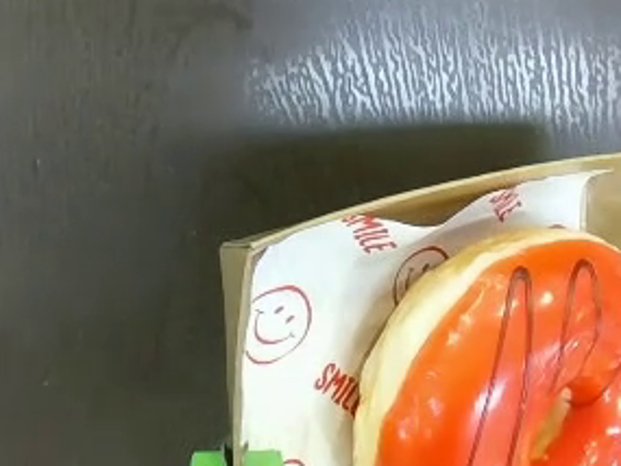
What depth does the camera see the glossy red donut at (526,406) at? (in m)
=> The depth is 0.165 metres.
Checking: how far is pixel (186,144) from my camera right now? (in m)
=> Around 0.238 metres.
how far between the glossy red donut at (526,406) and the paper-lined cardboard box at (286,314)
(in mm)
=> About 58 millimetres.
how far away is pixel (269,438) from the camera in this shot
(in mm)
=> It's roughly 155 millimetres from the lens.
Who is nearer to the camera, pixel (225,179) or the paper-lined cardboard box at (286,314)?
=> The paper-lined cardboard box at (286,314).
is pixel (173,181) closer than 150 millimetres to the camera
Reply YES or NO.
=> NO
